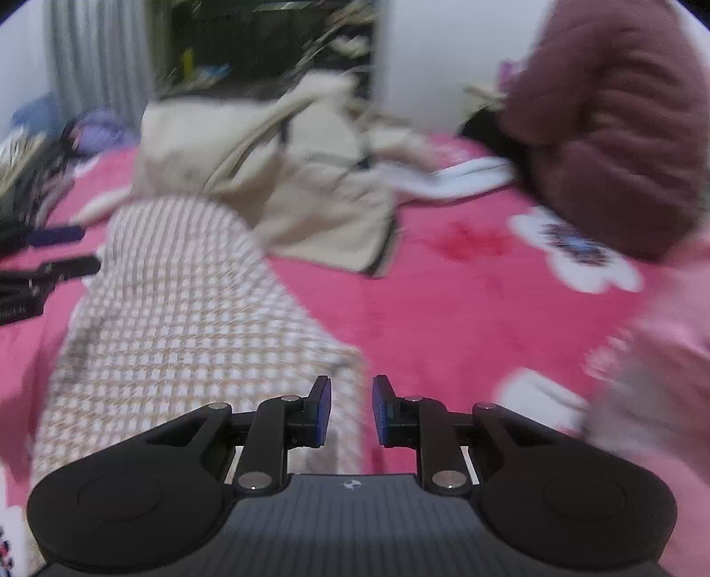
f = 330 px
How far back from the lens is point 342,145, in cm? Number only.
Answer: 37.1
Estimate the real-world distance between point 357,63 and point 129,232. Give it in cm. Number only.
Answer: 184.7
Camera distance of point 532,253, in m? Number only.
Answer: 0.394
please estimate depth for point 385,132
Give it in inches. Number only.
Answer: 16.8
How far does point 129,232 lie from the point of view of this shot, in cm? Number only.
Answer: 26.9
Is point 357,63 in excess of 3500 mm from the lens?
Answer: No
